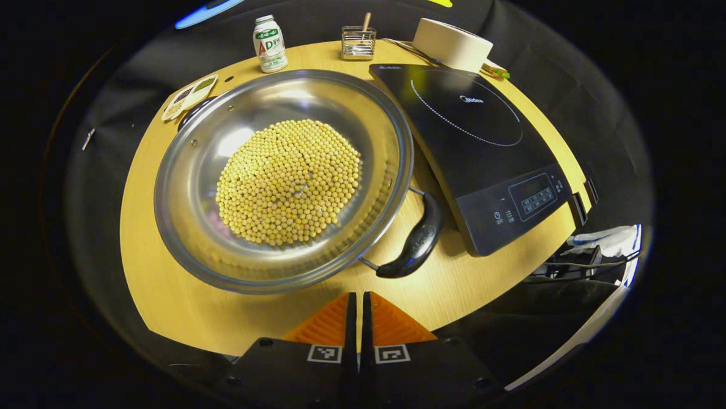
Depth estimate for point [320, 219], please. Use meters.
0.192 meters, roughly.
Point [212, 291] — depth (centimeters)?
The depth is 16.5 centimeters.
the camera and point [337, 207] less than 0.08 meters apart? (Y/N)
N
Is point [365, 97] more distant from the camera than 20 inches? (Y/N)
N
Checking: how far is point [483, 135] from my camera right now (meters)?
That's 0.205 meters.
